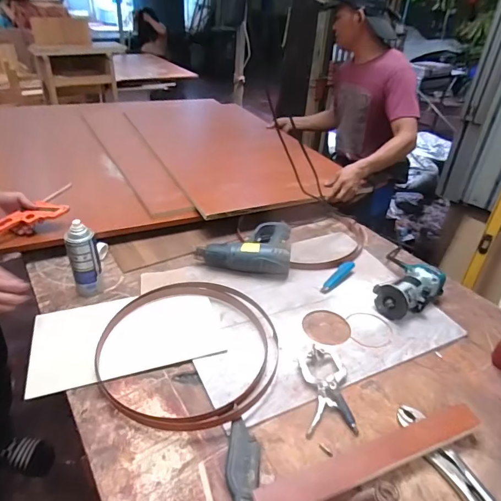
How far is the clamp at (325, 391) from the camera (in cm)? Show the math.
Endpoints: (301, 355), (310, 438)
True span ≈ 16.0 cm
Span in pixels = √((310 - 301)² + (438 - 355)²) = 83 px
Focal length ≈ 390 px
Distance = focal length · true span / span in pixels = 390 · 16.0 / 83 = 75.2 cm
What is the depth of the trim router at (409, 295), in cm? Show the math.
Endpoints: (378, 313), (437, 269)
True span ≈ 18.5 cm
Span in pixels = √((437 - 378)² + (313 - 269)²) = 74 px
Distance = focal length · true span / span in pixels = 390 · 18.5 / 74 = 97.5 cm
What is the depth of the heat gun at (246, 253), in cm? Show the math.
Endpoints: (196, 248), (290, 259)
True span ≈ 27.0 cm
Span in pixels = √((290 - 196)² + (259 - 248)²) = 95 px
Distance = focal length · true span / span in pixels = 390 · 27.0 / 95 = 110.8 cm
